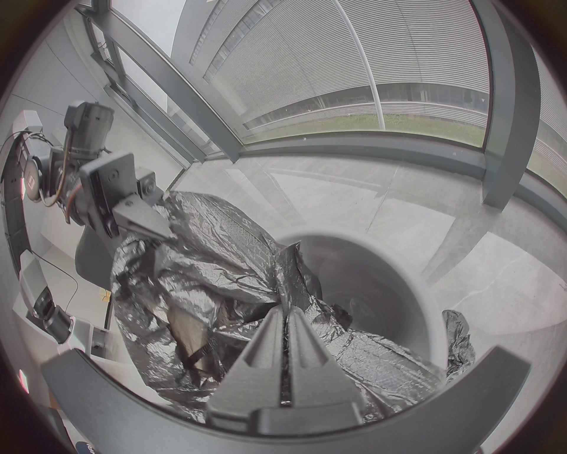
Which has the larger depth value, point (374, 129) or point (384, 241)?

Point (374, 129)

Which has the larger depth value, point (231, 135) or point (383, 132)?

Point (231, 135)

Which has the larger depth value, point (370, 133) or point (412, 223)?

Point (370, 133)

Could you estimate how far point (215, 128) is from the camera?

97.9 centimetres

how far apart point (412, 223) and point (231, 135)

127.7 centimetres

